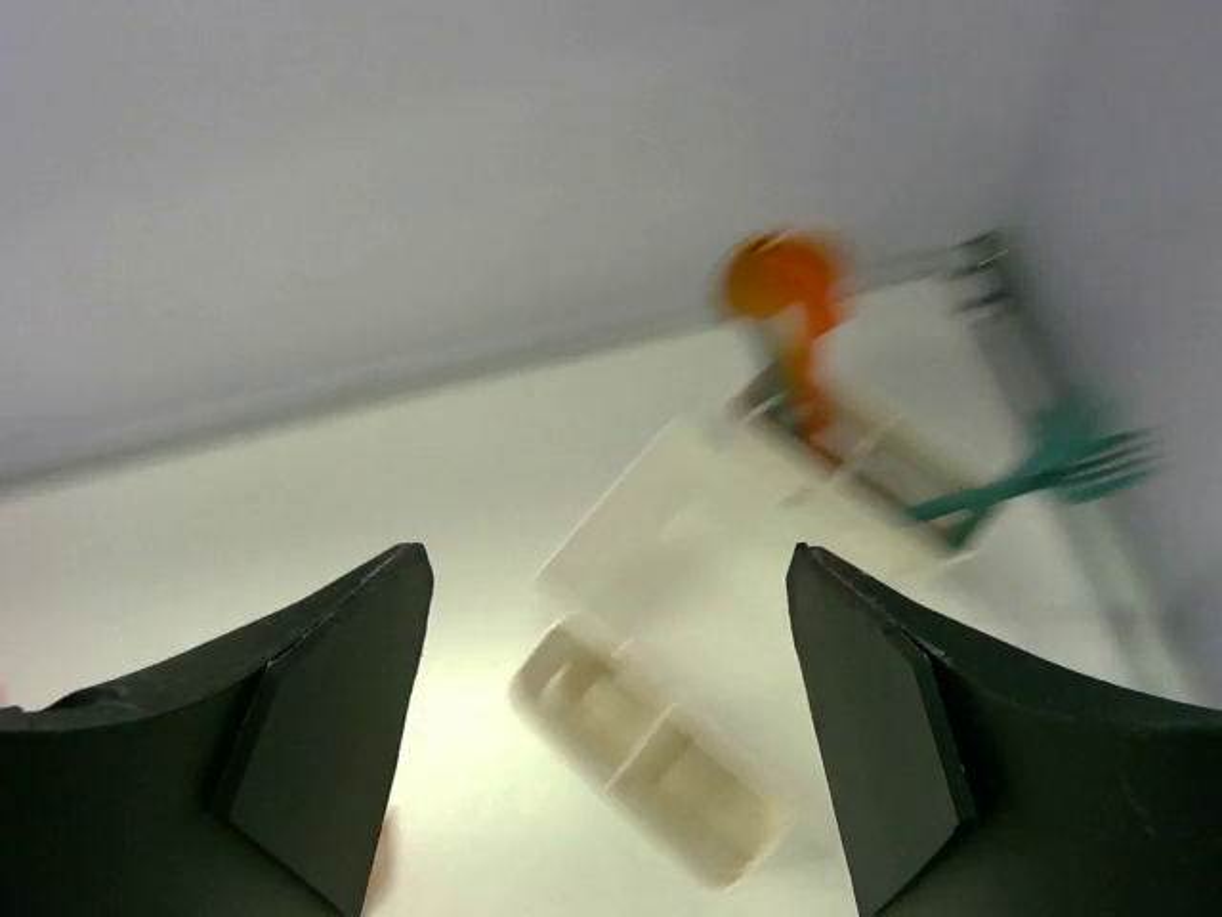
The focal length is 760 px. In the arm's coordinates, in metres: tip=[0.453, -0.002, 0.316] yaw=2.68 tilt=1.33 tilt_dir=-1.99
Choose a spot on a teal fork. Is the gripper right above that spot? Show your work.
Teal fork: pixel (1041, 469)
Where the gripper would land: (716, 741)
Offset right in the image ~ 0.152 m
Offset up in the image ~ 0.091 m
Image right, in the arm's axes = (cos(yaw), sin(yaw)) = (cos(2.68), sin(2.68)) = (-0.895, 0.445)
Image up, in the arm's axes = (-sin(yaw), cos(yaw)) = (-0.445, -0.895)
Move = offset right * image right + offset up * image up = 0.152 * (-0.895, 0.445) + 0.091 * (-0.445, -0.895) = (-0.177, -0.014) m
Target = tip + move = (0.453, -0.002) + (-0.177, -0.014) = (0.276, -0.016) m
Distance to move = sqrt((-0.177)**2 + (-0.014)**2) = 0.178 m
Lined up (within 0.02 m)? 0.178 >= 0.02, so no
